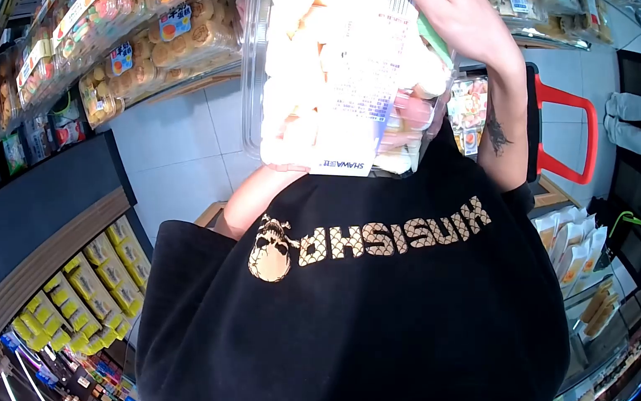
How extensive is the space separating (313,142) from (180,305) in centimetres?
20.0

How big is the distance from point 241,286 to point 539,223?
3.352 feet

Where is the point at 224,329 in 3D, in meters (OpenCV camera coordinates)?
(-0.071, 0.100, 0.169)

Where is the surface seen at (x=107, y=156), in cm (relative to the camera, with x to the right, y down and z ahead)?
(-150.7, -28.8, 132.4)

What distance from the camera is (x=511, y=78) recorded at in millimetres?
144

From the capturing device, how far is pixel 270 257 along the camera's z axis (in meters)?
0.217

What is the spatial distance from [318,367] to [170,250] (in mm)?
200

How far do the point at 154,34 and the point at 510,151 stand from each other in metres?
0.772

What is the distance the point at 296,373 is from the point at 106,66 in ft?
3.009

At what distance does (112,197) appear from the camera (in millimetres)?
1404

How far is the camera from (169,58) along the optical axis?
1.609 feet

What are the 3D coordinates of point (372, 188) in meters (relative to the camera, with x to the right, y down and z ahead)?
(0.056, -0.013, 0.270)

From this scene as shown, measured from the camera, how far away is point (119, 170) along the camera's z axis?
1462 mm

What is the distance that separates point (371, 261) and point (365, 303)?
42 mm

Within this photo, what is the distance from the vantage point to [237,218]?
320 mm

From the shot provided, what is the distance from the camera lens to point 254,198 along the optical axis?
1.031ft

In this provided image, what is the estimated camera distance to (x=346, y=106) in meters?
0.204

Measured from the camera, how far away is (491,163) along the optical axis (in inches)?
9.70
